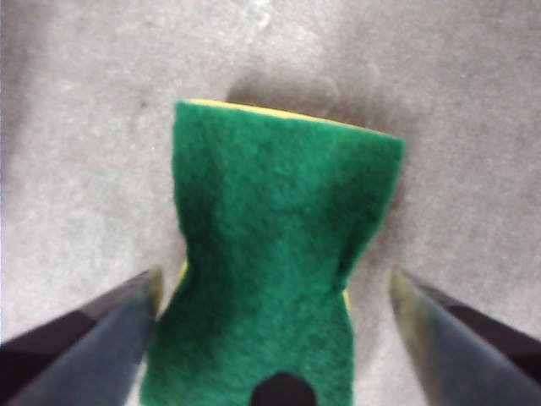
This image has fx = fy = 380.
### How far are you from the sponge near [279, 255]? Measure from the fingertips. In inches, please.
1.0 in

